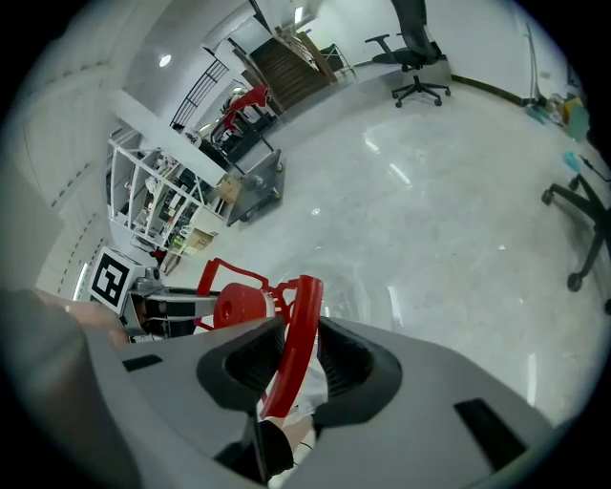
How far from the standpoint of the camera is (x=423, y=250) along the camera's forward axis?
0.446 metres

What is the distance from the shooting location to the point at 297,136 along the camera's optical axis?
1.605 m

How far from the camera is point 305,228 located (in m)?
0.875

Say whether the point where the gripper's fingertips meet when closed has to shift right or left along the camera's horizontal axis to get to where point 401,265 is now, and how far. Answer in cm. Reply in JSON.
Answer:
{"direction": "right", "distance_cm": 37.5}

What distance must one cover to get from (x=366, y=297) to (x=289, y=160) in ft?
5.322

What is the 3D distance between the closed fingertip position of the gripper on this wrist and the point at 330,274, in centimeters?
55.4

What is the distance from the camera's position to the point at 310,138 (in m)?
1.541

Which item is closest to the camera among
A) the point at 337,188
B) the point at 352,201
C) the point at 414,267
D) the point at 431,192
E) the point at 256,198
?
the point at 414,267

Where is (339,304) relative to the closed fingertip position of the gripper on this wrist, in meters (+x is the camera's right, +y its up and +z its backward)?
(0.156, -0.180, -0.450)

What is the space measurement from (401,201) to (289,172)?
114.7 centimetres

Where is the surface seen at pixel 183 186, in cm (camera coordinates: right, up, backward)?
(-171.1, 86.7, -164.2)

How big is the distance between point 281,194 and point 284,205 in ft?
0.682

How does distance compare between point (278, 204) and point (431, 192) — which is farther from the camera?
point (278, 204)

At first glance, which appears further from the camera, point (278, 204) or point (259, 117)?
point (259, 117)

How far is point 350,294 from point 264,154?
2139mm

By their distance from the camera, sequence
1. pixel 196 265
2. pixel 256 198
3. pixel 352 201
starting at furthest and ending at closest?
pixel 196 265 → pixel 256 198 → pixel 352 201

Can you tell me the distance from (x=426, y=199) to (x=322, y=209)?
557mm

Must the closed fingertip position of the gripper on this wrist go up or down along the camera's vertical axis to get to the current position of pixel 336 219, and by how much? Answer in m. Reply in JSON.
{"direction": "up", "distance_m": 0.203}

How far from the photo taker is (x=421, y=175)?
1.839 ft

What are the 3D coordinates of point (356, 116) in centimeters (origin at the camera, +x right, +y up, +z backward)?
(58.7, 142.1, -120.8)

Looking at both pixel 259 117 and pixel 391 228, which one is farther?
pixel 259 117

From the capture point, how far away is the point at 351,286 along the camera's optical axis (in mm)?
560

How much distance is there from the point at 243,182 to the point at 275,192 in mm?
773

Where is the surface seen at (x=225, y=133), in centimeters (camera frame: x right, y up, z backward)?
(-197.5, 292.0, -287.9)

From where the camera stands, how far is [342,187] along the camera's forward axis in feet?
2.774

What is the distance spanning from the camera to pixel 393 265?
494 millimetres

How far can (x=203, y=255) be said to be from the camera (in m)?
1.922
